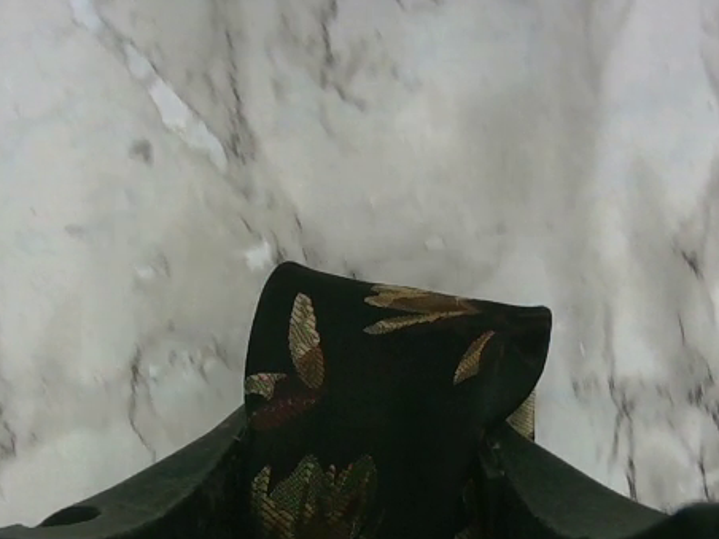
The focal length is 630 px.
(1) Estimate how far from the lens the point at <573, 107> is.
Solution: approx. 15.7 cm
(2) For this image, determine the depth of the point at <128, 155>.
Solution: approx. 15.7 cm
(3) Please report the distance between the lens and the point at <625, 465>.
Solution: approx. 15.6 cm
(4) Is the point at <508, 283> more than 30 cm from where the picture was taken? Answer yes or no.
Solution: no
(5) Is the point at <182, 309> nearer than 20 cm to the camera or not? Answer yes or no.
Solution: yes
